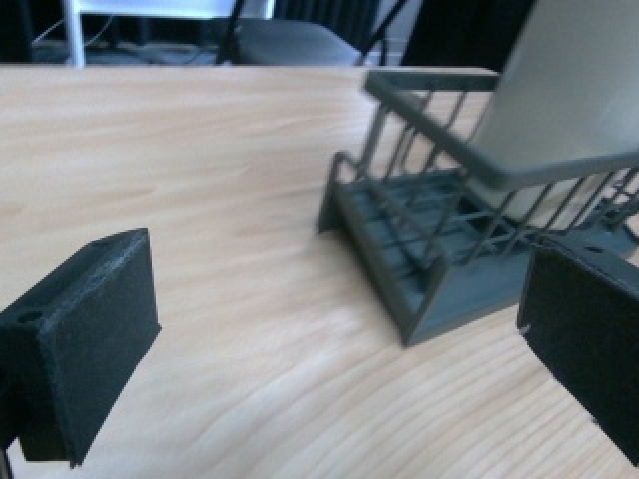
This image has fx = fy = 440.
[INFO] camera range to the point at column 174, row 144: 31.8 centimetres
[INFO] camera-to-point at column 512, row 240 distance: 25.4 centimetres
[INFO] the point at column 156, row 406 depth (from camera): 17.1 centimetres
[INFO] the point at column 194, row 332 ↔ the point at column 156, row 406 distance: 3.9 centimetres
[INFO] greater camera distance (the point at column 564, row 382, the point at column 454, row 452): the point at column 454, row 452
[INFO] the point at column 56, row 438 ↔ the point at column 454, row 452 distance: 16.8 centimetres
